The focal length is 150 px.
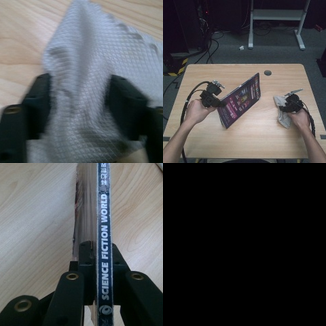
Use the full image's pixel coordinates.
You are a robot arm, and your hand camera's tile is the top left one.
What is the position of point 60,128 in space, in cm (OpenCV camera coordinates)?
(-1.3, 2.8, 8.9)

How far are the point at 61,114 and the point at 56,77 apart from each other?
0.024 m

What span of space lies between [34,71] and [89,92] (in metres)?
0.051

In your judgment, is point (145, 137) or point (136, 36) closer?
point (145, 137)

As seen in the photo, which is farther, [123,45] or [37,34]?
[37,34]

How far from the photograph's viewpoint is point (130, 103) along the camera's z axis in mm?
73

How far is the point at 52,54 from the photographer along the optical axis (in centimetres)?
9.8

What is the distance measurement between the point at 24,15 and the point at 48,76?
2.91 inches

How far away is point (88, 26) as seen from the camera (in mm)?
104

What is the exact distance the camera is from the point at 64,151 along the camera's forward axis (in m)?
0.087

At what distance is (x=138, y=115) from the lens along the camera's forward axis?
7.3 centimetres

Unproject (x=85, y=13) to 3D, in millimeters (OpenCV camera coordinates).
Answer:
(3, -49, 107)

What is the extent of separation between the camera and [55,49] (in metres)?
0.097

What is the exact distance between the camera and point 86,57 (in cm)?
9.8

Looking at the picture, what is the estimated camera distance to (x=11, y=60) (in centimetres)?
11.8

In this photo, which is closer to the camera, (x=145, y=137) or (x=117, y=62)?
(x=145, y=137)

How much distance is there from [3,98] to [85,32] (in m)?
0.079

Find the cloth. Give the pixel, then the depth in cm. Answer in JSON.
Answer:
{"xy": [87, 81], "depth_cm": 9.5}
